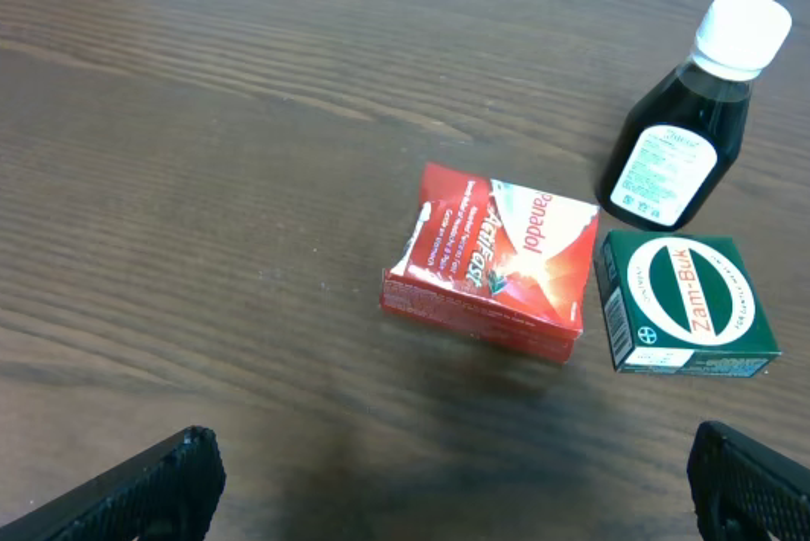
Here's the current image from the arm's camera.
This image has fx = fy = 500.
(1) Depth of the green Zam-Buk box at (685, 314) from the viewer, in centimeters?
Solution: 21.1cm.
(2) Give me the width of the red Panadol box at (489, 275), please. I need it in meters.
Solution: 0.076m.
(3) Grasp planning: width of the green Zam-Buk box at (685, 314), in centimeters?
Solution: 6.6cm.
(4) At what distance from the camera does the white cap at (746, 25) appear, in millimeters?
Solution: 186mm.
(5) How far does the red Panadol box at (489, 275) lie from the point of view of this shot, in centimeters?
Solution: 20.6cm.
